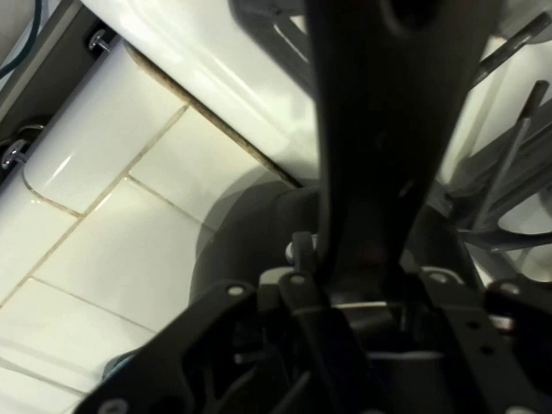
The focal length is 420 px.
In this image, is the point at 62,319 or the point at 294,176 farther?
the point at 62,319

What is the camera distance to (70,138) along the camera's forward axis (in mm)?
230

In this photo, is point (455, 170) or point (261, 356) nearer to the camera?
point (261, 356)

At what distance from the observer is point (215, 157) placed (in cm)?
24.7

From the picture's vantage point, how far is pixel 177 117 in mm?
228

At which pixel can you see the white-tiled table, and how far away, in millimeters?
(95, 248), 278 millimeters

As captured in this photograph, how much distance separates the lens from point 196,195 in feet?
0.86

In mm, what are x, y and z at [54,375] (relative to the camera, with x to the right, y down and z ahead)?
(-192, 146, 362)

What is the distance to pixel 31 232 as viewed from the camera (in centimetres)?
26.3

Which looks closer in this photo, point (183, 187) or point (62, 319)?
point (183, 187)

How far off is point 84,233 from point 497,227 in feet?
0.96

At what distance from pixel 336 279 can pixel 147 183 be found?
152 mm

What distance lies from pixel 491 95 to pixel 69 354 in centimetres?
37.9

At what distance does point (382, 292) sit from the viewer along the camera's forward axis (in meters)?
0.15

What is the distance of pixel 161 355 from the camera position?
0.309 ft

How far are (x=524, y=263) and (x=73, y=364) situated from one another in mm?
402

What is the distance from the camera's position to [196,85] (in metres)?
0.22

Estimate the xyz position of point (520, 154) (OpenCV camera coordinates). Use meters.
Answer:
(0.166, -0.036, 0.291)
